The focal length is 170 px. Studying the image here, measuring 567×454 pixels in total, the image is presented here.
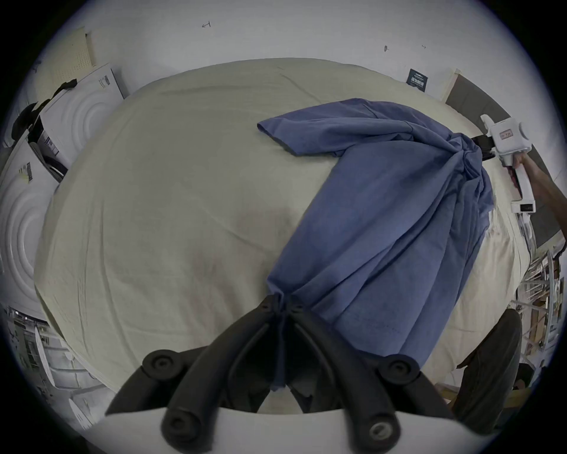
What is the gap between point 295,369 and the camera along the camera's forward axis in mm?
68

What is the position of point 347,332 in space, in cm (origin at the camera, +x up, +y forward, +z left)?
(-7.1, 9.4, -4.3)

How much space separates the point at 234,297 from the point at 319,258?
0.067 meters

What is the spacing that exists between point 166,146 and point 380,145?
28.2 cm

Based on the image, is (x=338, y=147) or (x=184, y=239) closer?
(x=184, y=239)

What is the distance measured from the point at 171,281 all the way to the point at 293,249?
0.332ft

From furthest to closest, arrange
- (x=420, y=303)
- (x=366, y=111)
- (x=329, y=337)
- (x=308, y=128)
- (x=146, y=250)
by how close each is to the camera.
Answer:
(x=366, y=111) → (x=308, y=128) → (x=146, y=250) → (x=420, y=303) → (x=329, y=337)

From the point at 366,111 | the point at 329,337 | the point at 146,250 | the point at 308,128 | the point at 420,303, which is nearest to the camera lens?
the point at 329,337

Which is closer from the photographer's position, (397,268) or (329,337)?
(329,337)

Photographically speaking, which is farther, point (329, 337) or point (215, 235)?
point (215, 235)

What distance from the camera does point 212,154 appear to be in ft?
0.554

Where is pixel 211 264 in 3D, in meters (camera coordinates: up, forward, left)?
(-0.028, 0.118, 0.056)

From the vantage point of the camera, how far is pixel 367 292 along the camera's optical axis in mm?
106

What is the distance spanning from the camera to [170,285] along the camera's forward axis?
10.9 cm

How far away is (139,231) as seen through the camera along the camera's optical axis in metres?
0.128

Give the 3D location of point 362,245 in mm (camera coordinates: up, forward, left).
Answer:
(-14, 117, -59)

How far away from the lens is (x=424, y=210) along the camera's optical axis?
4.91 inches

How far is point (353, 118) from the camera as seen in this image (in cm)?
17.4

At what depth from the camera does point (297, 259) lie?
11.8 cm

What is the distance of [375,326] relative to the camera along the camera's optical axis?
0.094 metres

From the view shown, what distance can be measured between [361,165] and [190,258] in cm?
17.9

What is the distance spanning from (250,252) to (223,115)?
0.718ft

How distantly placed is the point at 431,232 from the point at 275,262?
0.490 feet
